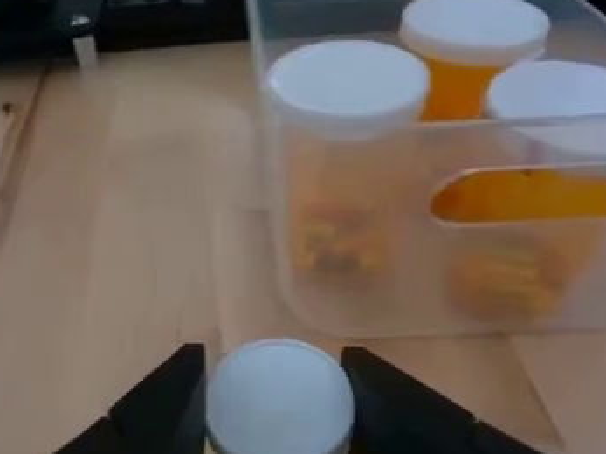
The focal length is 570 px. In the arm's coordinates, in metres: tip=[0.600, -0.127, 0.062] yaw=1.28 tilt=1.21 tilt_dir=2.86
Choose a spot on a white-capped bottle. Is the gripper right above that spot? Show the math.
White-capped bottle: at (278, 430)
Spot straight below the gripper: (283, 380)
Gap right in the picture: about -0.002 m
Gap up in the picture: about -0.015 m
Picture right, in the arm's axes = (cos(yaw), sin(yaw)) = (cos(1.28), sin(1.28)) = (0.287, 0.958)
Picture up, in the arm's axes = (-sin(yaw), cos(yaw)) = (-0.958, 0.287)
Move = gap right * picture right + gap up * picture up = -0.002 * (0.287, 0.958) + (-0.015) * (-0.958, 0.287) = (0.014, -0.006) m
Target = tip + move = (0.600, -0.127) + (0.014, -0.006) = (0.614, -0.133) m
Length of the move = sqrt(0.014^2 + (-0.006)^2) = 0.015 m
Lined up (within 0.02 m)? 0.015 < 0.02, so yes
